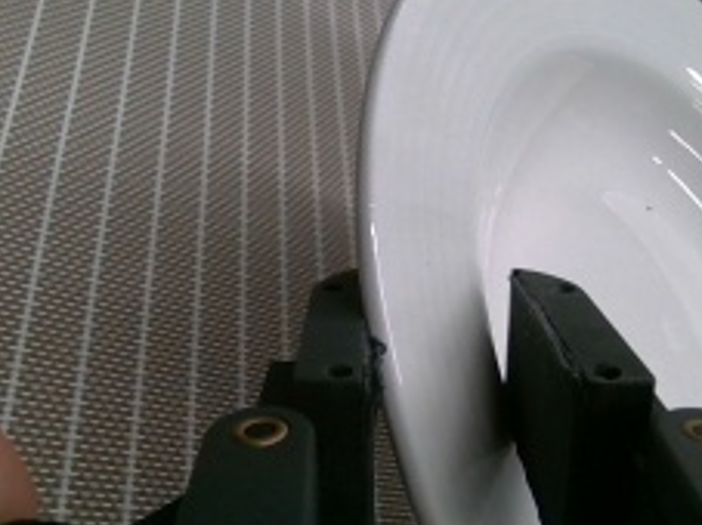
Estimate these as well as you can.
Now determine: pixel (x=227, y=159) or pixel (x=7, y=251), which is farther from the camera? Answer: Pixel (x=227, y=159).
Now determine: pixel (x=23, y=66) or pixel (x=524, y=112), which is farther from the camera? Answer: Pixel (x=23, y=66).
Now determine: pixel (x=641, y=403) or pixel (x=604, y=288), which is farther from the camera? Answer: Pixel (x=604, y=288).
